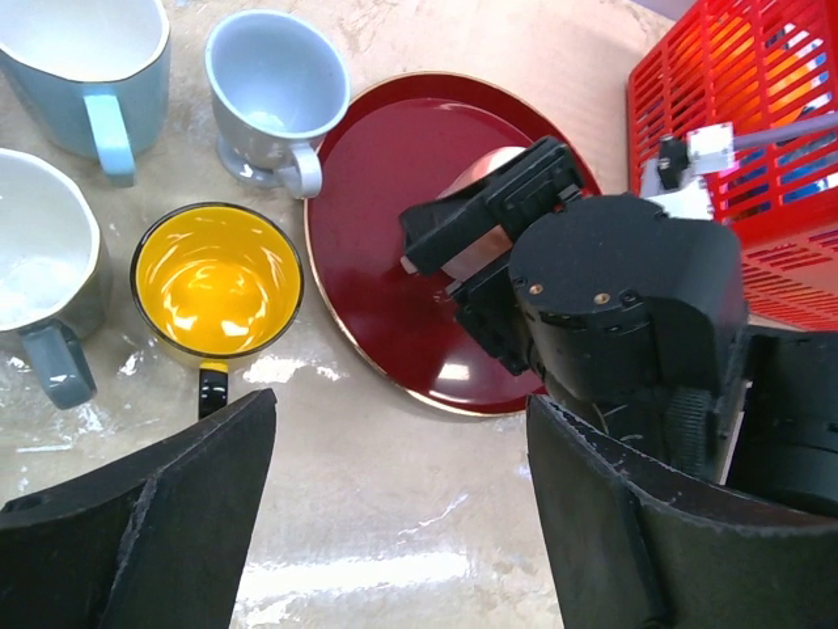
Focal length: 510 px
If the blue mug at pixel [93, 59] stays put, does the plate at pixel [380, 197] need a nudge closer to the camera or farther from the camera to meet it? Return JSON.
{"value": "closer"}
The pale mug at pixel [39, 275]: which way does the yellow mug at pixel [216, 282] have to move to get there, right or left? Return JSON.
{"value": "left"}
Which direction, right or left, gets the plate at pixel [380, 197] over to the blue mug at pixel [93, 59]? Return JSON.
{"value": "left"}
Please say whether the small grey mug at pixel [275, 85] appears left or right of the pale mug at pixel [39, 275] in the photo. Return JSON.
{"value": "right"}
